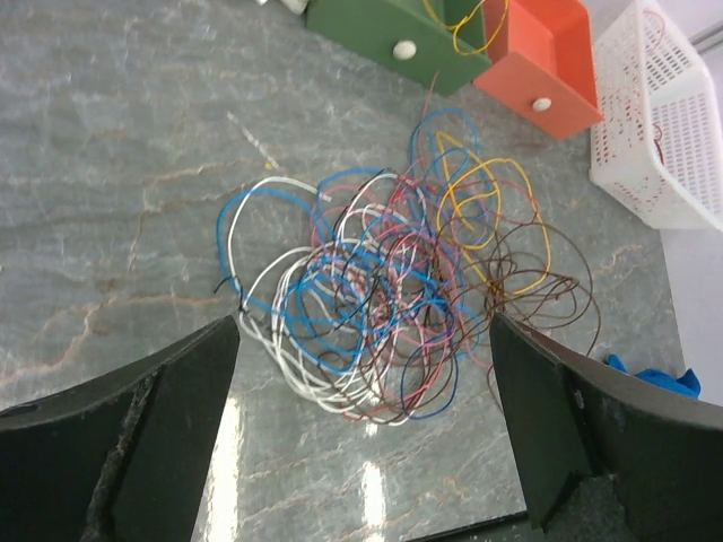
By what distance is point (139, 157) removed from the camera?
302mm

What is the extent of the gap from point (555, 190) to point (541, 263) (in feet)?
0.397

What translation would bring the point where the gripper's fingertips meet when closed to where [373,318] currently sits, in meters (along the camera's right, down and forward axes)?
(0.006, 0.021, 0.227)

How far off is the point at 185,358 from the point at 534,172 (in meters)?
0.560

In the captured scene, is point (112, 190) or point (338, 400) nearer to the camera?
point (112, 190)

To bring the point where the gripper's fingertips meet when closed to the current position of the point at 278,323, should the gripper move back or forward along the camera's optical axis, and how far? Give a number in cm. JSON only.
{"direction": "forward", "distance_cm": 18.3}

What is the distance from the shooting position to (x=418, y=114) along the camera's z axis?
1.552 ft

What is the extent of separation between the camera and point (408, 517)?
36.0cm

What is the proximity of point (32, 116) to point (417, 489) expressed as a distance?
38.8cm

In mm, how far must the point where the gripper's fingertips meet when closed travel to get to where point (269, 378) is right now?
193

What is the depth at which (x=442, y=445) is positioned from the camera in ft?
1.298

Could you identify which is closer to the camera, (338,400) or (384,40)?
(338,400)

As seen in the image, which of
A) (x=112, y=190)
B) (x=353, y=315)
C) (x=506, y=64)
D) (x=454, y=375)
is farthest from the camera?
(x=506, y=64)

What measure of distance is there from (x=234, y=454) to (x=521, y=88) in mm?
508

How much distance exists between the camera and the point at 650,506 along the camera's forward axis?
6.6cm

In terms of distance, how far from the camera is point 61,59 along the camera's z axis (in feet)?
0.941

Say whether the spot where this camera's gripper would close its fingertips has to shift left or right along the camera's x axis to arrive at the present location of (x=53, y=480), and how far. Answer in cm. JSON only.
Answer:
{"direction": "left", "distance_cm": 4.3}

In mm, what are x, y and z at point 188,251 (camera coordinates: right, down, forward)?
(-125, -15, 307)

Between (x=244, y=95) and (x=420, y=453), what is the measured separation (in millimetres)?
335

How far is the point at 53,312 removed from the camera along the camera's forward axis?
25.6 centimetres

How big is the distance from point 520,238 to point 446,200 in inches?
4.73

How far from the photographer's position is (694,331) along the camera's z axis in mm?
727

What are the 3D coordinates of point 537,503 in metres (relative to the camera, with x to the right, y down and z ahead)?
(0.042, 0.058, 0.110)

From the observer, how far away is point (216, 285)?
31.3 centimetres

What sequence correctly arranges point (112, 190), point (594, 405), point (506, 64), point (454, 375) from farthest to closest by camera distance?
point (506, 64) > point (454, 375) > point (112, 190) > point (594, 405)

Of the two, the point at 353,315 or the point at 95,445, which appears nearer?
the point at 95,445

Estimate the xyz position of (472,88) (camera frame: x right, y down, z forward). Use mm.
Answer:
(128, -225, 539)
